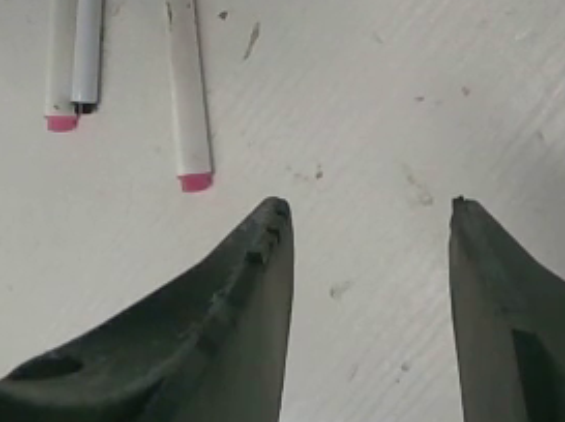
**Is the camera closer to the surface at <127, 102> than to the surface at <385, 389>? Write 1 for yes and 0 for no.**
0

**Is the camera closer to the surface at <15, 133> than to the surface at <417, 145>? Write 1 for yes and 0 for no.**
0

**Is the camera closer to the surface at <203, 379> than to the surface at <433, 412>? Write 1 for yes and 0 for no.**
1

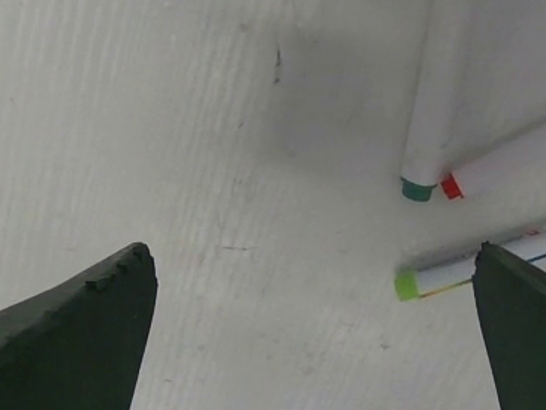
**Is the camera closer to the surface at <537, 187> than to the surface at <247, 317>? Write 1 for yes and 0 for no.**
1

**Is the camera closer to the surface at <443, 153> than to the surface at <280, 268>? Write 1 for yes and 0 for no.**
1

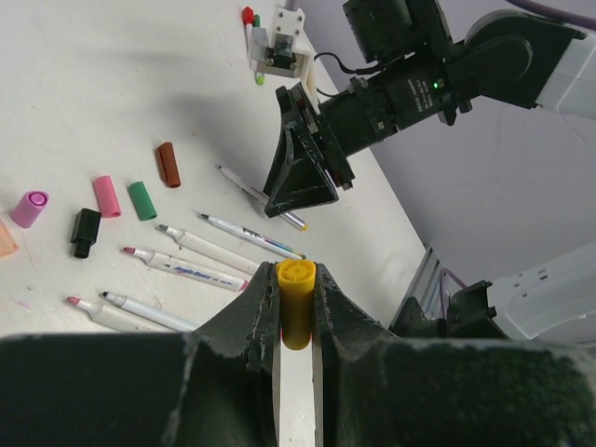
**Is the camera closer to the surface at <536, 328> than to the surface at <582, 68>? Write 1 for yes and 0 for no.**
0

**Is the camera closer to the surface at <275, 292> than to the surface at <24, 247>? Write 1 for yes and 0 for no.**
1

